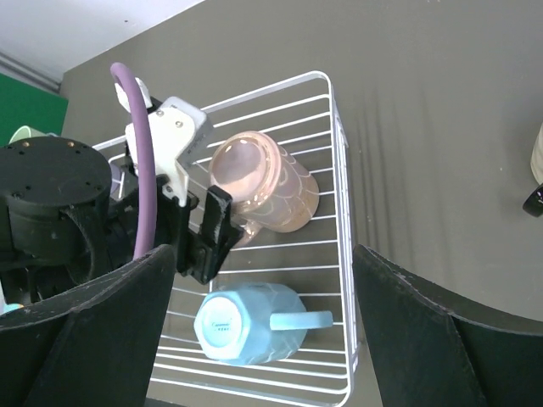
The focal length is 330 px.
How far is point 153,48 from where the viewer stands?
0.688 m

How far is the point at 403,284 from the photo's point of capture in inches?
3.80

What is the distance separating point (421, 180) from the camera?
0.370 meters

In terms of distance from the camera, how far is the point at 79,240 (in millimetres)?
197

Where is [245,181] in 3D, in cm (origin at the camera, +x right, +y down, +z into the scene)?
(-2.3, -2.3, 30.2)

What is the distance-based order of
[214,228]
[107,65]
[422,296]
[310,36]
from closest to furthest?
[422,296] → [214,228] → [310,36] → [107,65]

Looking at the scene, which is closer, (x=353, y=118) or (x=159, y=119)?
(x=159, y=119)

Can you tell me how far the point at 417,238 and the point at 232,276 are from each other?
243 mm

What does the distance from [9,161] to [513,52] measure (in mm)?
461

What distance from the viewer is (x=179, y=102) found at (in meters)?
0.244

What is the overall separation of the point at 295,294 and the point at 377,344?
0.249 metres

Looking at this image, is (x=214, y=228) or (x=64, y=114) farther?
(x=64, y=114)

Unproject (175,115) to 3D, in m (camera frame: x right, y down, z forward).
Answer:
(-0.069, -0.065, 0.236)

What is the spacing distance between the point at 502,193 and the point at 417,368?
0.317 meters

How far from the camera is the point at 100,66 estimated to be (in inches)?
30.67

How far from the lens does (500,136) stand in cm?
34.2

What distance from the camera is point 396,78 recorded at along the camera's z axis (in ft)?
1.351
